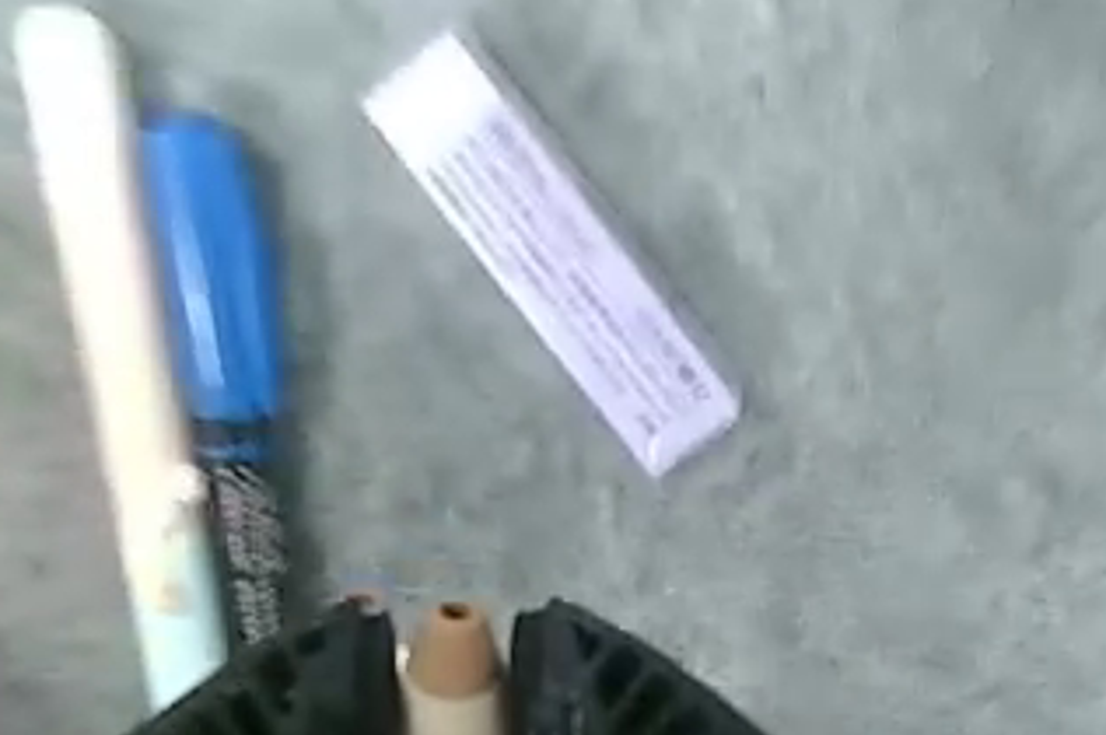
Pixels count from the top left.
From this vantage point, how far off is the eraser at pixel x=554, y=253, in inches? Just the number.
7.7

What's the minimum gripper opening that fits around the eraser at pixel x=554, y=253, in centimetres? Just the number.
1.5

